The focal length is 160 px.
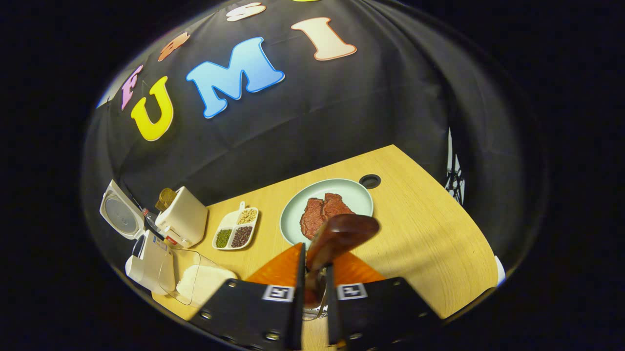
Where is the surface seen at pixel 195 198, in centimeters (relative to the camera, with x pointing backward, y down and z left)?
(-50.1, 8.9, 48.0)

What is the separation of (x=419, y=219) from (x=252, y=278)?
28.0 cm

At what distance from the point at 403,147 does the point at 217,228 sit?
77.3 cm

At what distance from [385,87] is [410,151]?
30.9 centimetres

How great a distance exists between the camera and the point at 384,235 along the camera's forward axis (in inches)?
9.52

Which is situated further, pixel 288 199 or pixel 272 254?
pixel 288 199

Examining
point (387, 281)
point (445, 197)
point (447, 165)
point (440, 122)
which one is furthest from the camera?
point (447, 165)

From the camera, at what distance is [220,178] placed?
0.609 metres

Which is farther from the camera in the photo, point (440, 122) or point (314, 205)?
point (440, 122)

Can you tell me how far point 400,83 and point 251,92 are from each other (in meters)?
0.554

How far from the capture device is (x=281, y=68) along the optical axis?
16.11 inches

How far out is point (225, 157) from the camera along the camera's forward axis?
1.858 ft

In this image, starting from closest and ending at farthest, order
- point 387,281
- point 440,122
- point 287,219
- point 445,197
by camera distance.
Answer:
point 387,281 → point 445,197 → point 287,219 → point 440,122

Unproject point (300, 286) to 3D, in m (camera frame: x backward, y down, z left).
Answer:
(-0.073, 0.073, 0.008)

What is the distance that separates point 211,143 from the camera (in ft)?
1.718

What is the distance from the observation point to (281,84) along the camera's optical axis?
444mm

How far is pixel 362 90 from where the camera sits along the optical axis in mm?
464

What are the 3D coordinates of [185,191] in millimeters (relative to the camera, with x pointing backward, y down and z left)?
(-450, 54, 490)

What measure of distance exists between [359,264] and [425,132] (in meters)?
0.625

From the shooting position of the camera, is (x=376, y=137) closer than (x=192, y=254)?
No

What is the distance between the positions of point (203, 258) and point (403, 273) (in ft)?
1.677

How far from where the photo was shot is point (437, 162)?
51.7 cm

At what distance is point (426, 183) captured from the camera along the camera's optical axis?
0.288 m
